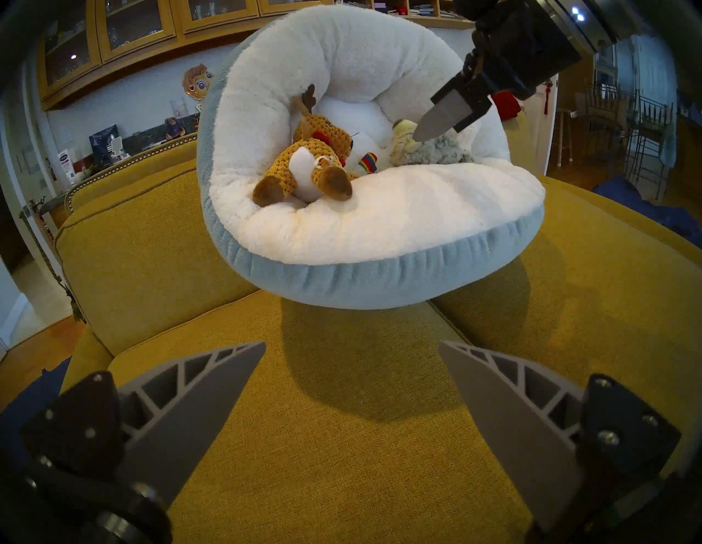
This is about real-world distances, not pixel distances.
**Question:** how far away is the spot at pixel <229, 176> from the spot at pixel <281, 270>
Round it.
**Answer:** approx. 5 inches

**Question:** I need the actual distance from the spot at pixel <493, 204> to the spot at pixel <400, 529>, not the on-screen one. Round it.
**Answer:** approx. 12 inches

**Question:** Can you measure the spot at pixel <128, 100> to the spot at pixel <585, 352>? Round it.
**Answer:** approx. 86 inches

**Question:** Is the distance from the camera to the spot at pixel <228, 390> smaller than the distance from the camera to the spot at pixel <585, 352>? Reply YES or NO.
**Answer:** YES

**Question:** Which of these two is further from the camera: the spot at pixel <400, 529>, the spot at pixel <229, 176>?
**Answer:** the spot at pixel <229, 176>

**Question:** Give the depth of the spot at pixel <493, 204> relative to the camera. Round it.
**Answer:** approx. 10 inches

